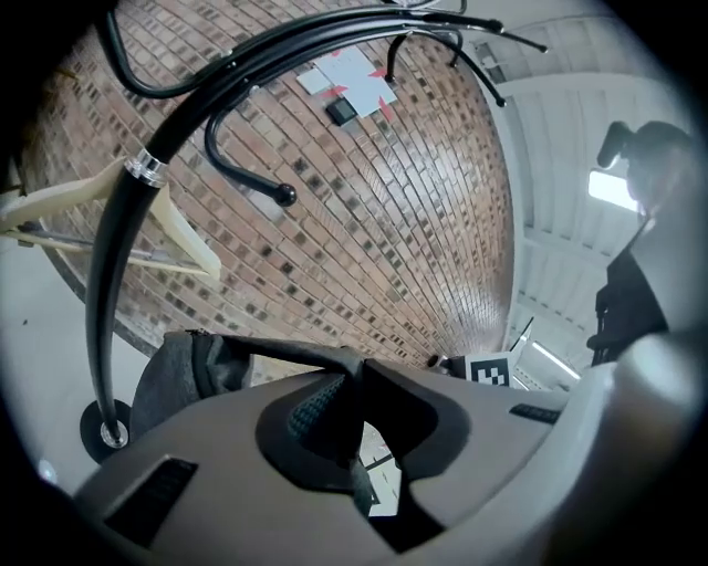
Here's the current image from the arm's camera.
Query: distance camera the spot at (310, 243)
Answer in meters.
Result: 0.613m
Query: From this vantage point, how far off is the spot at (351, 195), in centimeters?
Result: 59.1cm
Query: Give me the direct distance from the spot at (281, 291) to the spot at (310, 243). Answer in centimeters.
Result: 22.7cm
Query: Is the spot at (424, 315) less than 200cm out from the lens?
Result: Yes
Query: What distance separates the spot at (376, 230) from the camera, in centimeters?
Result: 69.5cm
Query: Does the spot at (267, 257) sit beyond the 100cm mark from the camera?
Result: No
